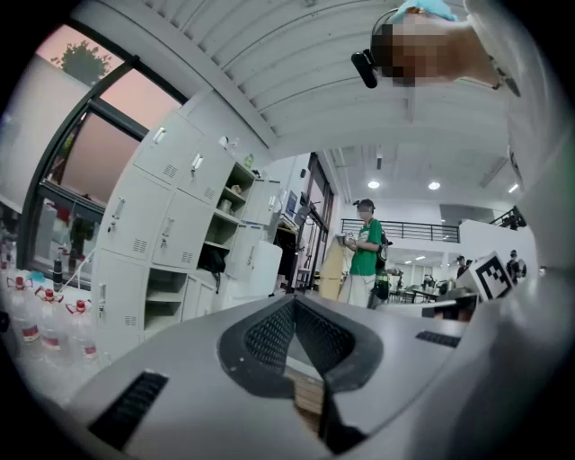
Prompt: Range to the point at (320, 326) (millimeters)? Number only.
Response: 74

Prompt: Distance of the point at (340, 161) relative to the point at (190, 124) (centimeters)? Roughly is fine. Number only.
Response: 544

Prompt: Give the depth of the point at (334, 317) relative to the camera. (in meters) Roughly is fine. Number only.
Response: 0.07

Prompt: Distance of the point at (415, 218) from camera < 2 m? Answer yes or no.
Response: no

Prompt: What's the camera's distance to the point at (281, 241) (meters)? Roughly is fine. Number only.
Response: 2.20

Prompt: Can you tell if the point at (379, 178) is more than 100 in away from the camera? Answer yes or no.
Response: yes

